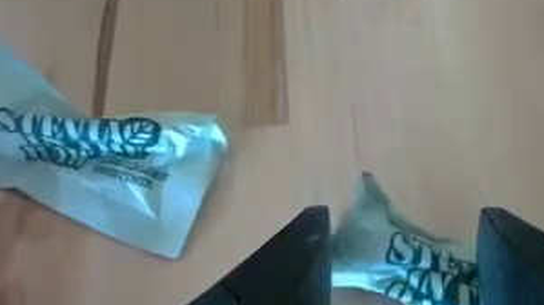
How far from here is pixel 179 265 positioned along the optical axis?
123 millimetres

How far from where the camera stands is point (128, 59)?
0.15 metres

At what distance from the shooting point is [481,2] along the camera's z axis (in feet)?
0.48

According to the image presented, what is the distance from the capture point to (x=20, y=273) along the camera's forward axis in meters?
0.13

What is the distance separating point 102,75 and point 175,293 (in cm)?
5.9

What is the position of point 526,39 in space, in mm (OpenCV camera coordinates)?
(63, -28, 138)

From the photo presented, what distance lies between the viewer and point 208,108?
0.14 meters

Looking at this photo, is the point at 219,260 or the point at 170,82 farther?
the point at 170,82

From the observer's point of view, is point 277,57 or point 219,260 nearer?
point 219,260

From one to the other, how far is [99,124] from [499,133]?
8.6 centimetres

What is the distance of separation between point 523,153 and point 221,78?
0.07 m

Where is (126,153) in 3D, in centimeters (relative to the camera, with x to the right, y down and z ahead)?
(-3.0, 0.0, 12.9)

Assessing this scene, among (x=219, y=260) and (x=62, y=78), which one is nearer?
(x=219, y=260)

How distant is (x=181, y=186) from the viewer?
0.419 ft

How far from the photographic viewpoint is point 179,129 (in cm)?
13.0

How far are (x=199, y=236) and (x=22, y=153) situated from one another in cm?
4.2

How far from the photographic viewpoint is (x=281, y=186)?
128 mm

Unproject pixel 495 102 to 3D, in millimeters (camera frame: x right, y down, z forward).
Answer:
(52, -12, 131)

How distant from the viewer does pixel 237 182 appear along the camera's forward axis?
0.13 m

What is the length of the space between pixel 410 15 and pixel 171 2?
0.06 m

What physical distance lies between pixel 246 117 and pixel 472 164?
52 mm
